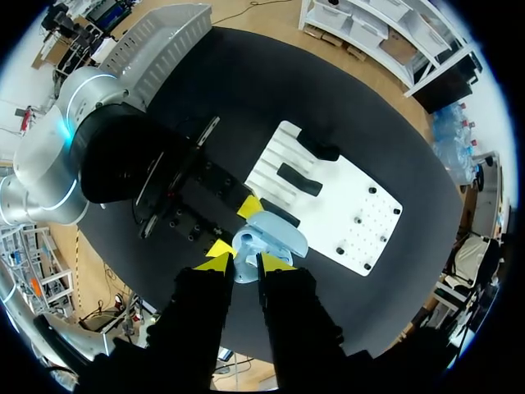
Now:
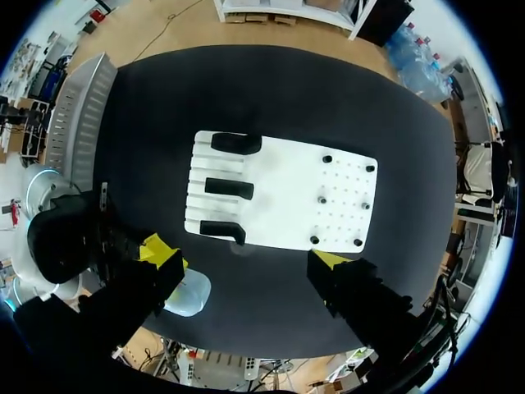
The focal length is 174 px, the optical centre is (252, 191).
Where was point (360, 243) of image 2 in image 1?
[368, 268]
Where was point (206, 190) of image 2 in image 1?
[278, 173]
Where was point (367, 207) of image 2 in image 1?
[384, 240]
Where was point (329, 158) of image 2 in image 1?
[374, 190]
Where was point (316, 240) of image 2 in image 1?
[340, 252]
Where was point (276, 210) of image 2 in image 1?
[322, 214]
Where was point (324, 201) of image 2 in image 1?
[358, 222]
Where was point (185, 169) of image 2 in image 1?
[259, 147]
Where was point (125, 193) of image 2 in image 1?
hidden
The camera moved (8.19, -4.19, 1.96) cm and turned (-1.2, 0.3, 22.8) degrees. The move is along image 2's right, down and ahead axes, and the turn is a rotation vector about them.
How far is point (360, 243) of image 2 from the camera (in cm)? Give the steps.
Same point in image 1: (368, 268)
Lens distortion: too large to triangulate
Depth by eye ≈ 23.1 cm
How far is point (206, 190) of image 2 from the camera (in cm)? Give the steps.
Same point in image 1: (278, 173)
Lens distortion: small
Without the rotation = (278, 173) rotated by (1.2, -0.3, -22.8) degrees = (267, 161)
Shift in x = 267 − 206 = 61 px
Pixels from centre = 267 − 252 = 15 px
Depth = (focal length × move right − pixels from centre × move ahead) ÷ shift = (174 × 8.19 − 15 × 1.96) ÷ 61 = (1425.06 − 29.4) ÷ 61 = 1395.66 ÷ 61 = 22.9 cm
